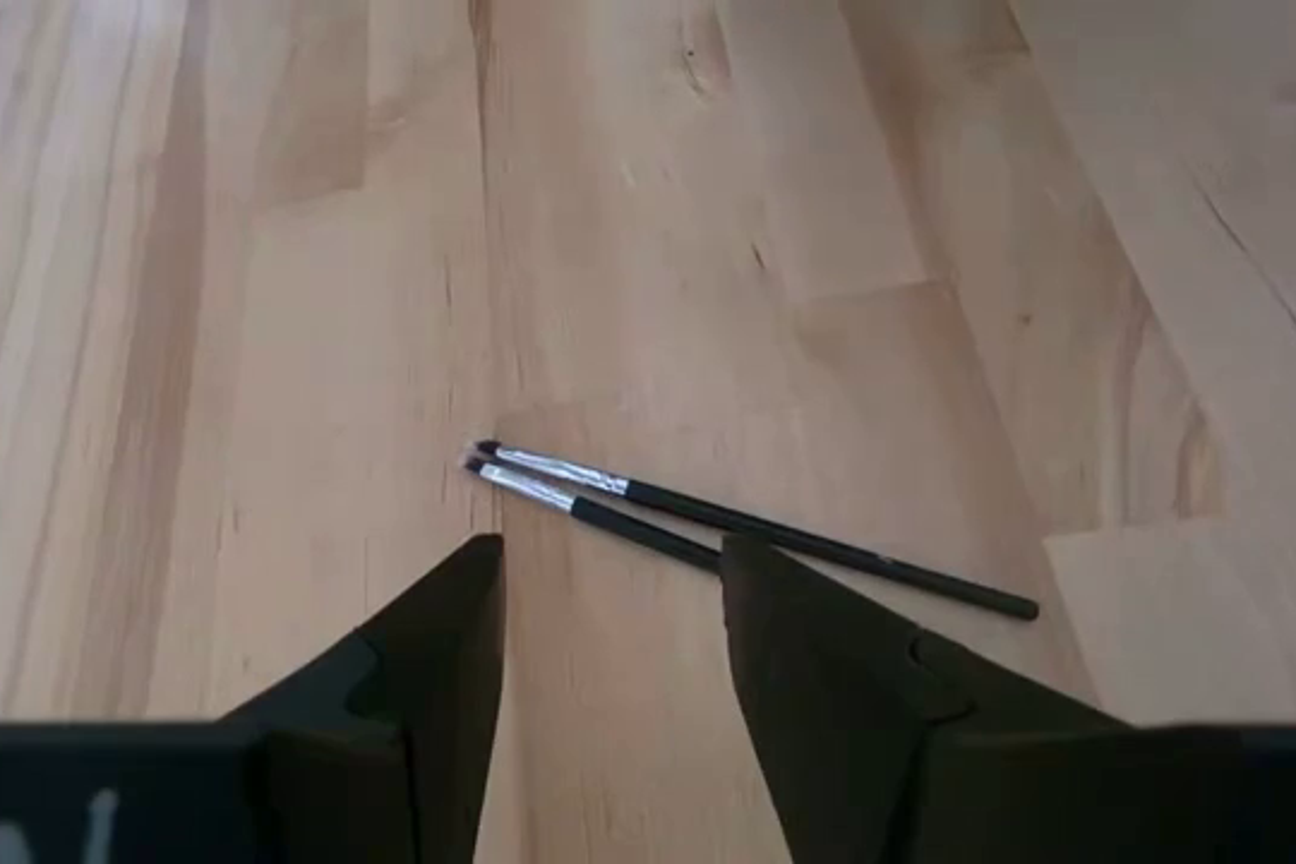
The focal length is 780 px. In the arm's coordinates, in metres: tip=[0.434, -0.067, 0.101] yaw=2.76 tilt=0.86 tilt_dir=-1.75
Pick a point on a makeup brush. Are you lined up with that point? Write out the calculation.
Makeup brush: at (680, 505)
Spot straight below the gripper: (678, 698)
Error right in the image ≈ 0.006 m
Error up in the image ≈ 0.051 m
Image right, in the arm's axes = (cos(yaw), sin(yaw)) = (cos(2.76), sin(2.76)) = (-0.928, 0.372)
Image up, in the arm's axes = (-sin(yaw), cos(yaw)) = (-0.372, -0.928)
Move = error right × image right + error up × image up = 0.006 × (-0.928, 0.372) + 0.051 × (-0.372, -0.928) = (-0.025, -0.045) m
Target = tip + move = (0.434, -0.067) + (-0.025, -0.045) = (0.409, -0.112) m
Distance to move = √((-0.025)² + (-0.045)²) = 0.051 m
Lined up (within 0.02 m)? 0.051 ≥ 0.02, so no
